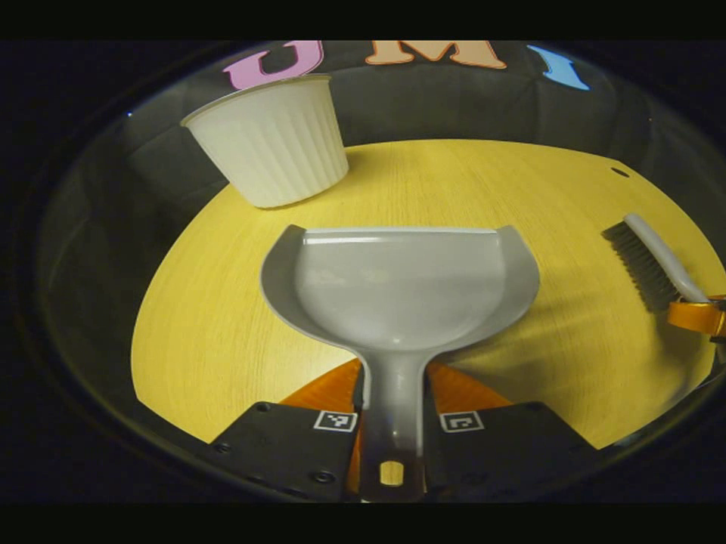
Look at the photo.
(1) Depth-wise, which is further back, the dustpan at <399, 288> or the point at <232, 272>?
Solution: The point at <232, 272>.
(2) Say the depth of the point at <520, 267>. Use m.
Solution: 0.143 m.
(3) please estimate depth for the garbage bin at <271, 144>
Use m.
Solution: 0.212 m.
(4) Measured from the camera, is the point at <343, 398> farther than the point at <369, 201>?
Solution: No.
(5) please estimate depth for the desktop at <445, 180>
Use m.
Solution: 0.266 m.
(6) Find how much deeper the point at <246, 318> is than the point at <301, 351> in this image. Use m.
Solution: 0.030 m.
